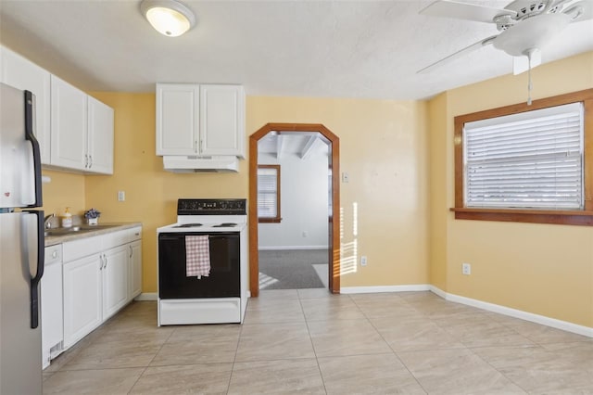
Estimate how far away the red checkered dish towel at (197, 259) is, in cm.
233.4
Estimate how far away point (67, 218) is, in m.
2.525
